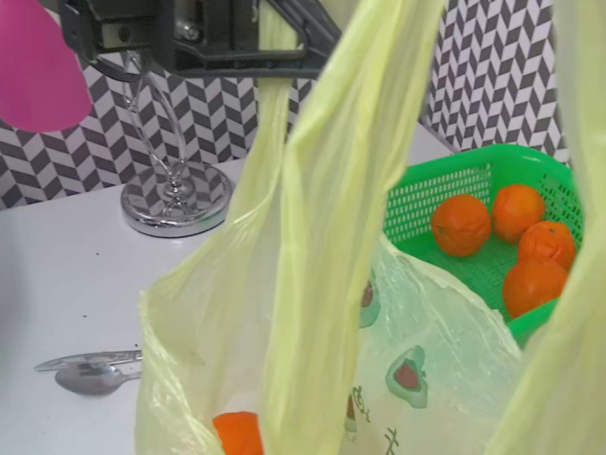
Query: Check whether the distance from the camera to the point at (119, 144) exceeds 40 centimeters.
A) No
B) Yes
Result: B)
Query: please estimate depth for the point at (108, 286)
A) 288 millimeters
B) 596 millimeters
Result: B)
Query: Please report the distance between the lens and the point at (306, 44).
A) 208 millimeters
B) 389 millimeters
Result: A)
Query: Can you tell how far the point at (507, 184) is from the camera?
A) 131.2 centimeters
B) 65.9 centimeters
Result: B)
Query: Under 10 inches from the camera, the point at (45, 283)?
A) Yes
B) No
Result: B)
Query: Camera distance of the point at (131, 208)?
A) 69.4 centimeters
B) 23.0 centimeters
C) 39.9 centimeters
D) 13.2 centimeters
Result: A)
